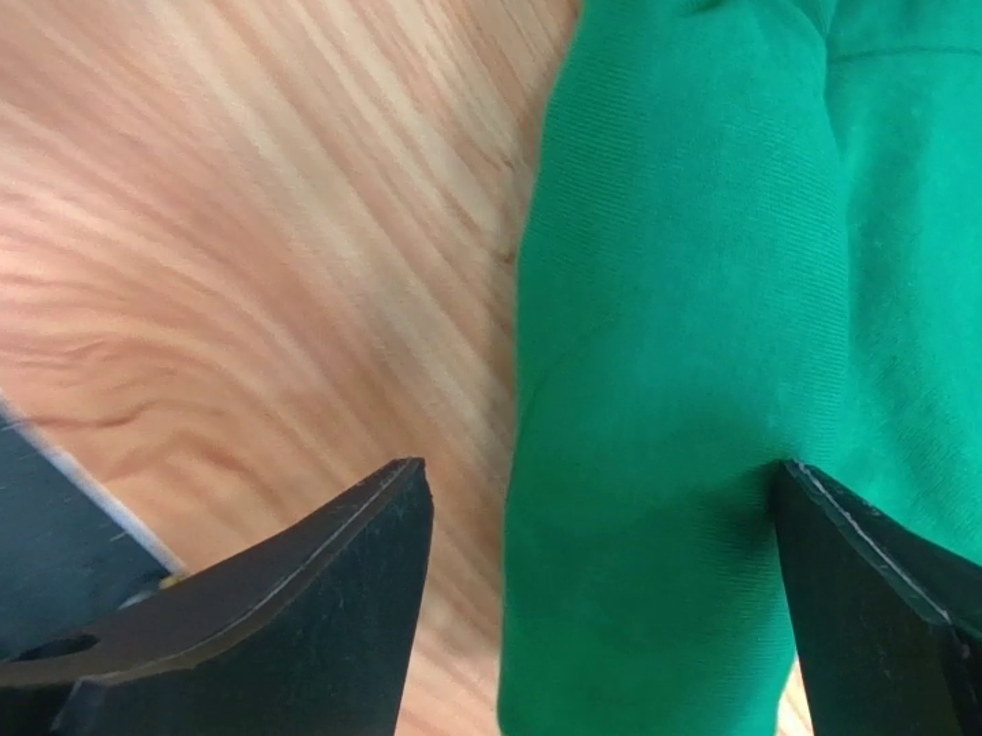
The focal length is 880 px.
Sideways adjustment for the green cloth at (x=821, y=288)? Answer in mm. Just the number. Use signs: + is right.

+39

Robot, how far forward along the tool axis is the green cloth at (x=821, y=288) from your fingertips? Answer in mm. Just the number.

31

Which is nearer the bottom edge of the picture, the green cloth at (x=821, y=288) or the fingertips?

the fingertips

